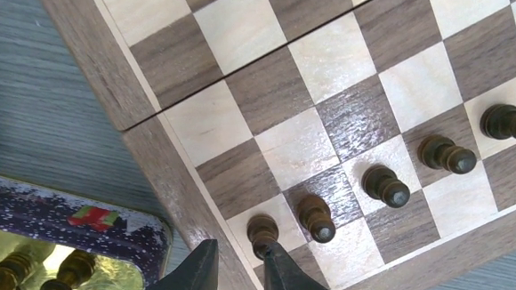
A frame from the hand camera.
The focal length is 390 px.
<question>aim check on the end pawn near [262, 229], tolerance 1 cm</question>
<answer>no</answer>
<question>Is 20 cm more than the distance from the fingertips to the board near [336, 74]?</question>
<answer>yes</answer>
<question>Looking down the gripper's axis, how far ahead of the tips is the end pawn near [262, 229]?</question>
<answer>about 2.3 cm</answer>
